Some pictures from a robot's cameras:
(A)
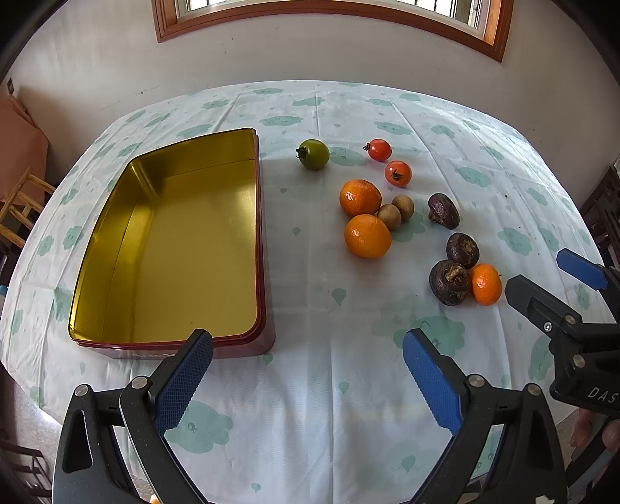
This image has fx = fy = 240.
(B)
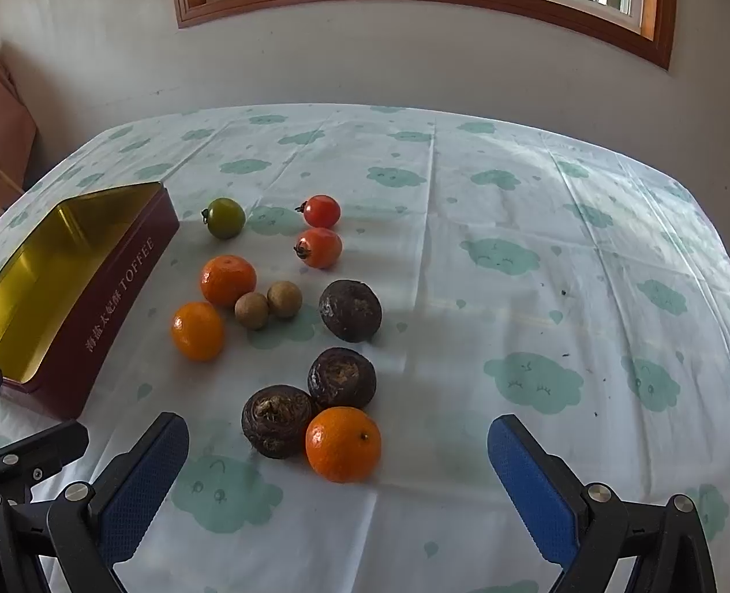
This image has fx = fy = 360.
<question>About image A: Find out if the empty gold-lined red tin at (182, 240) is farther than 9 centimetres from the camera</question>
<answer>yes</answer>
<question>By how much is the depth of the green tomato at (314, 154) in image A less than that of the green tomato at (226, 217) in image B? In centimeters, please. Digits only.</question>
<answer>4.2</answer>
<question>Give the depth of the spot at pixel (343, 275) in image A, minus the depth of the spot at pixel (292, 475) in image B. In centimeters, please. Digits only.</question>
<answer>2.9</answer>
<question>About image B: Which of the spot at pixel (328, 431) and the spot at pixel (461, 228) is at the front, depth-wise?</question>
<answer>spot at pixel (328, 431)</answer>
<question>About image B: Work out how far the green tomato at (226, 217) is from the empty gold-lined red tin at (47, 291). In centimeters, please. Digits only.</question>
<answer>22.3</answer>
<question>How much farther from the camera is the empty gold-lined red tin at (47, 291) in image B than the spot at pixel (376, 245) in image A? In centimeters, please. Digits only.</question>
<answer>7.8</answer>
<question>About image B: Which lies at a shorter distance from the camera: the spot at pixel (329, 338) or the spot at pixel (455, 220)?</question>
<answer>spot at pixel (329, 338)</answer>
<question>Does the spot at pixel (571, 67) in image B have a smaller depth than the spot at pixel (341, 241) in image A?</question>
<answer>no</answer>
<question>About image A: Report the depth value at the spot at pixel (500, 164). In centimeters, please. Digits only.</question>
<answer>31.8</answer>
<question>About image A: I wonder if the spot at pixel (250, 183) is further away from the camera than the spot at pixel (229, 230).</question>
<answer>yes</answer>
